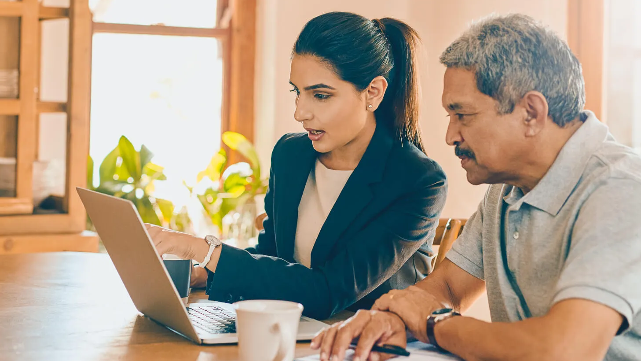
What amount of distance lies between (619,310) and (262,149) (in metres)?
2.88

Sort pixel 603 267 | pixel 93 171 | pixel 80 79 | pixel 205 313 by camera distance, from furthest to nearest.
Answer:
pixel 93 171 → pixel 80 79 → pixel 205 313 → pixel 603 267

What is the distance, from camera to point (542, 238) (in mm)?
1270

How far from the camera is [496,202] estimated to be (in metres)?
1.44

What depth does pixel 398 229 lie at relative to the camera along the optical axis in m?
1.61

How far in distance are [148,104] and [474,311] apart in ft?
5.83

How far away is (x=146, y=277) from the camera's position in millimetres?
1195

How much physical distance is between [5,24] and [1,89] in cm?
24

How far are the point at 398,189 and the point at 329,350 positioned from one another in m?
0.64

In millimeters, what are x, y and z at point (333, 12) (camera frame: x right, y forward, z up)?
(29, 1743, 366)

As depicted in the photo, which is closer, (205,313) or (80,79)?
(205,313)

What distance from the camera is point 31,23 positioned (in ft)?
9.54

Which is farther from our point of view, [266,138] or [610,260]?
[266,138]

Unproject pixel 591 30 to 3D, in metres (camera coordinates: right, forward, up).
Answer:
(1.01, 2.96, 0.56)

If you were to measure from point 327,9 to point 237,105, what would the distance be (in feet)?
2.08

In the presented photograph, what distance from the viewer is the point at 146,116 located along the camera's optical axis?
12.4 ft

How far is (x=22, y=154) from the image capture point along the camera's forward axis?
294cm

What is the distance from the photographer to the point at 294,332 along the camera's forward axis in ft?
3.11

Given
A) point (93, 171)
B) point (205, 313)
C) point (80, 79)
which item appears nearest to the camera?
point (205, 313)

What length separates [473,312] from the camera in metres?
3.52

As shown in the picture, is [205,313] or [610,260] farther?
[205,313]

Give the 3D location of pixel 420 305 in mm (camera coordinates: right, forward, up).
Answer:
(151, 1205, -188)

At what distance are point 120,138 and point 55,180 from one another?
531 mm
